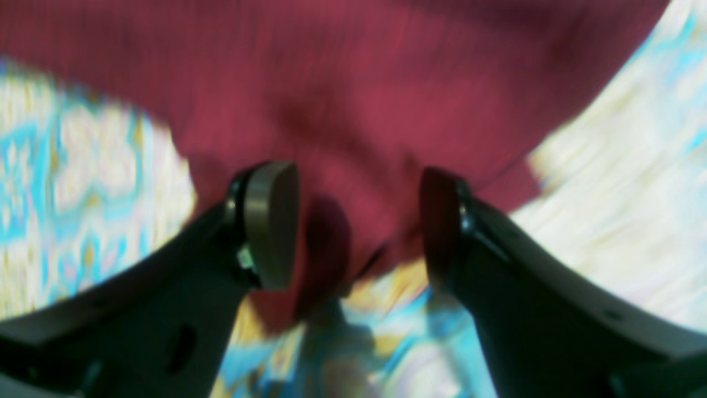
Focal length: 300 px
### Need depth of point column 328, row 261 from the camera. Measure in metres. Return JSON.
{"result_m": 0.153}

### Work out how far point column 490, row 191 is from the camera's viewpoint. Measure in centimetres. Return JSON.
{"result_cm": 14.4}

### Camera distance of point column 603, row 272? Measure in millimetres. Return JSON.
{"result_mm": 129}

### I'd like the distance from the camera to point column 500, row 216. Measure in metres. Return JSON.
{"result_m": 0.082}

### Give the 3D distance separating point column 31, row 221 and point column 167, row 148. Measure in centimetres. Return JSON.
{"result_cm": 11.6}

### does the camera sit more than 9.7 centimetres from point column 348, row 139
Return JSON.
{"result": true}

